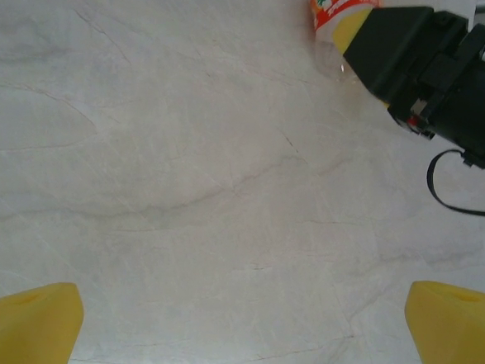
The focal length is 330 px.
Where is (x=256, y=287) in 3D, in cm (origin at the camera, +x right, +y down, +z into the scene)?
(1.2, 9.2, 28.3)

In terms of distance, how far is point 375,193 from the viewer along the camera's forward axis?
0.326m

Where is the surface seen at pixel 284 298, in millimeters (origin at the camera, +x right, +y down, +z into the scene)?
(38, 105, 293)

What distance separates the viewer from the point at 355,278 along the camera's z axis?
0.320 m

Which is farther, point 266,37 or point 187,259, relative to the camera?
point 266,37

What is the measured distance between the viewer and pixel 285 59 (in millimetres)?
289

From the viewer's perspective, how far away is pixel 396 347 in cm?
33.9

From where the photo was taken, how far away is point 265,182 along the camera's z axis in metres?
0.284

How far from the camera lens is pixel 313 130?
0.986 feet

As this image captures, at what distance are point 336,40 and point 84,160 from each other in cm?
21.4

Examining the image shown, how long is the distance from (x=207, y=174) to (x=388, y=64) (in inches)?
6.04

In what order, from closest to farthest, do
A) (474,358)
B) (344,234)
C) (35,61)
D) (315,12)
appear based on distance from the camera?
(474,358)
(35,61)
(315,12)
(344,234)

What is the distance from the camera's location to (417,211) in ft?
1.137

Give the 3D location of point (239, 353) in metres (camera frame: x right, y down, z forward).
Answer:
(-0.002, 0.147, 0.279)

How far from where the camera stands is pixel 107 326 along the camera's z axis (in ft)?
0.793

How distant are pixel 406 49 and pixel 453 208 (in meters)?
0.241

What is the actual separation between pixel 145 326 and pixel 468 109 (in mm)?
268

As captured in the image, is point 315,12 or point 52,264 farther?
point 315,12

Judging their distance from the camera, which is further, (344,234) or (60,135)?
(344,234)

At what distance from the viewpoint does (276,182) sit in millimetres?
288

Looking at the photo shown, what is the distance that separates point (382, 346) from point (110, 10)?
1.298 feet

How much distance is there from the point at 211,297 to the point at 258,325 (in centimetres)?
5.3

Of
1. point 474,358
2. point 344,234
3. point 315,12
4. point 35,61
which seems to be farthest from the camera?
point 344,234
